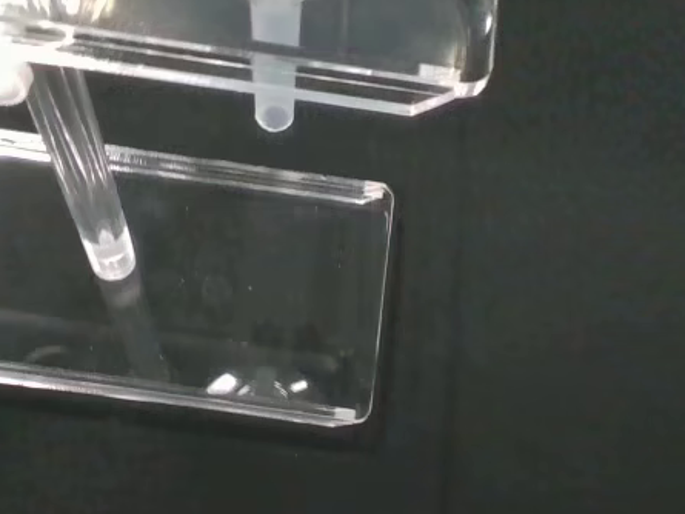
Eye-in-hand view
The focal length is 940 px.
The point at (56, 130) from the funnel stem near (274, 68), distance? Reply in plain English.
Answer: approx 10.8 centimeters
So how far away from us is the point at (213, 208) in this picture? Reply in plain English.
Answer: I'd say 35.8 centimeters.
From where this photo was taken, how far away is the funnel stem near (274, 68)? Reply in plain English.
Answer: 16.4 centimeters from the camera.
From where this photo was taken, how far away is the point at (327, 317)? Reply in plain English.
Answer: Its depth is about 34.2 centimeters.
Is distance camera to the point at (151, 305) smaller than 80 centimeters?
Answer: yes
